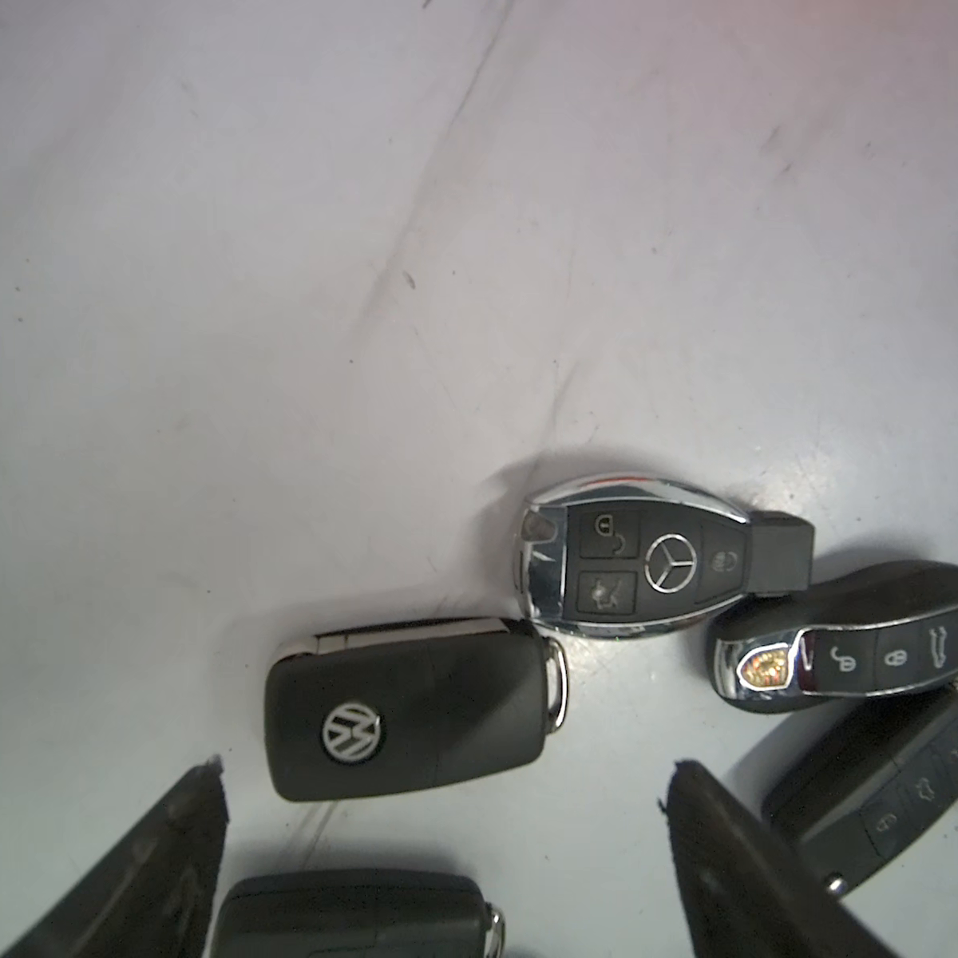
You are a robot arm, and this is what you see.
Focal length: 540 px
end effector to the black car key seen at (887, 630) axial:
4.1 cm.
